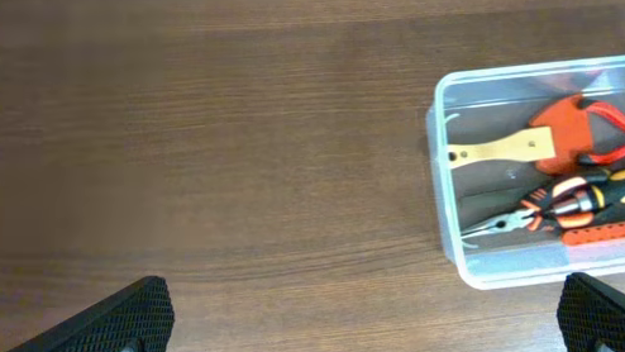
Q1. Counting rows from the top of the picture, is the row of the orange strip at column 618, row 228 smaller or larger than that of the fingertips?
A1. smaller

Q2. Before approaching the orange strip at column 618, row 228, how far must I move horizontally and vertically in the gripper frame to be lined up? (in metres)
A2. right: 0.263 metres / down: 0.189 metres

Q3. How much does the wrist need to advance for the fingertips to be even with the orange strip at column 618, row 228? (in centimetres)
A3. ~28.2 centimetres

